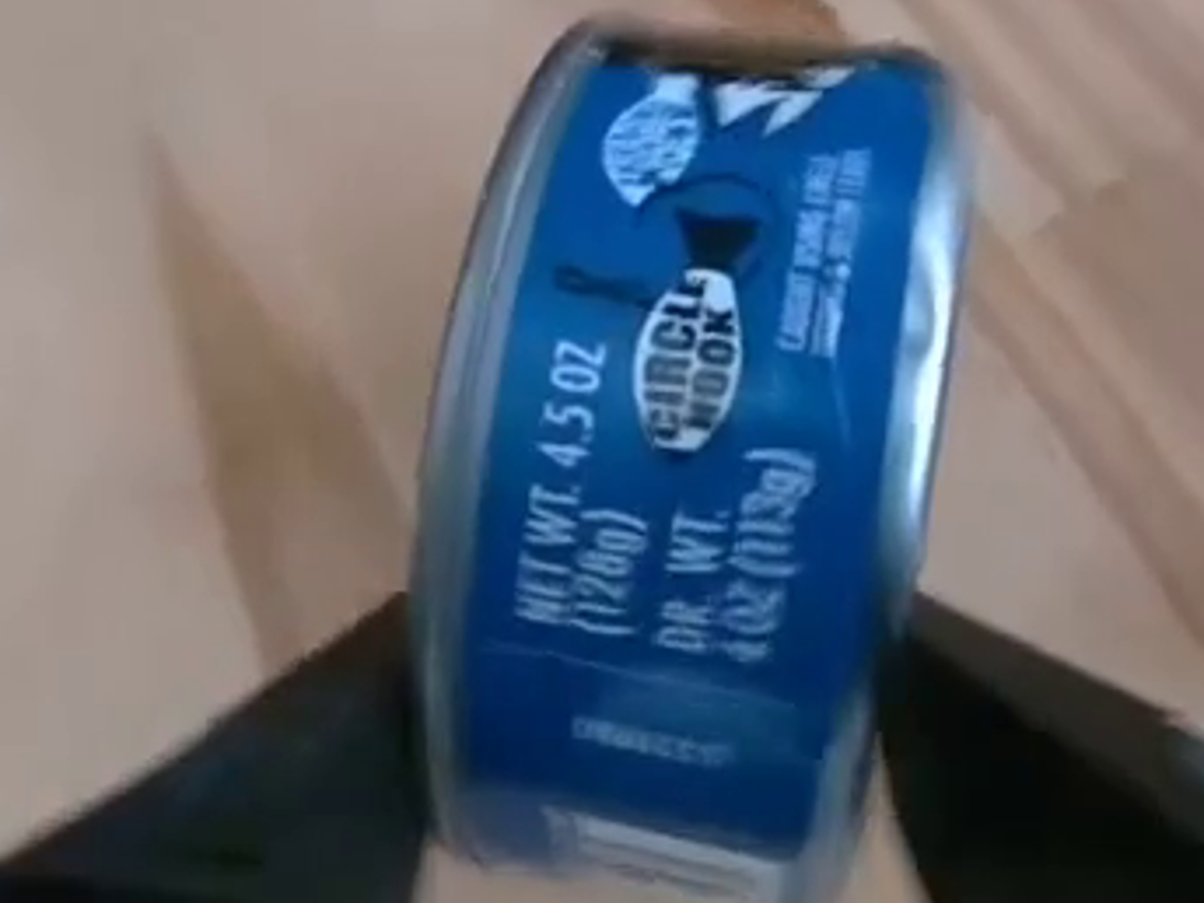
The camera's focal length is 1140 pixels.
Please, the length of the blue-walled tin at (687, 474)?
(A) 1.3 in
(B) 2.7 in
B
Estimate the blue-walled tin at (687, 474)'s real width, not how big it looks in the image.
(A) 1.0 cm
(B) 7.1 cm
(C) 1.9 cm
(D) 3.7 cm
D
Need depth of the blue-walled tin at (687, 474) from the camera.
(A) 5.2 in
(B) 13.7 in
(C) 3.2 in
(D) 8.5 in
C
